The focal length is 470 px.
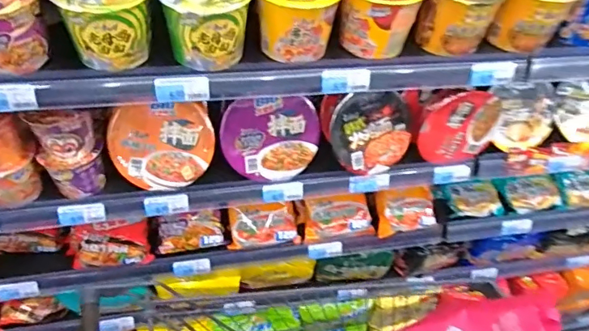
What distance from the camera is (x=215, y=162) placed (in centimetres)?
88.9

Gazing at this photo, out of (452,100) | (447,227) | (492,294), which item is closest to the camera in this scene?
(452,100)

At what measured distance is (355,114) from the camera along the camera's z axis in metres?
0.898

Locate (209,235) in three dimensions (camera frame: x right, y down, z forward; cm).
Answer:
(-18.8, 15.4, 105.0)

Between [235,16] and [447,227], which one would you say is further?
[447,227]

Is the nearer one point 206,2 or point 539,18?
point 206,2

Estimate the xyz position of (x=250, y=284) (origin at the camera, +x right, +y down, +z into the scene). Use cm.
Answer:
(-10.9, 29.4, 116.9)

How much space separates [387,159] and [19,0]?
658 millimetres

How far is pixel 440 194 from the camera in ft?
3.934

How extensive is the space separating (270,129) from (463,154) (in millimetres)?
401

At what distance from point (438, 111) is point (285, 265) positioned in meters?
0.537

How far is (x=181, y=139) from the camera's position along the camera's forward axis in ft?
2.844

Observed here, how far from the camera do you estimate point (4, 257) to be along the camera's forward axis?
1019 millimetres

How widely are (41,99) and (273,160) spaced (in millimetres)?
403

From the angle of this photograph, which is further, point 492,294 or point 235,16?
point 492,294

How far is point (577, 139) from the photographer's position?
1.040m

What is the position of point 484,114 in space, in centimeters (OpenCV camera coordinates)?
(36.7, -9.8, 92.1)

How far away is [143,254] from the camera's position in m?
1.012

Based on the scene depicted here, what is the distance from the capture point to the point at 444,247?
1.213 meters

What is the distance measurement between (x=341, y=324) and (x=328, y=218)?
1.339 ft

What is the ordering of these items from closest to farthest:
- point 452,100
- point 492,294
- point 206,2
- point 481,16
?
point 206,2 → point 481,16 → point 452,100 → point 492,294

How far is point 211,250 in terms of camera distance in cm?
106.1

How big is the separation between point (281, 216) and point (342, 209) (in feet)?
0.486
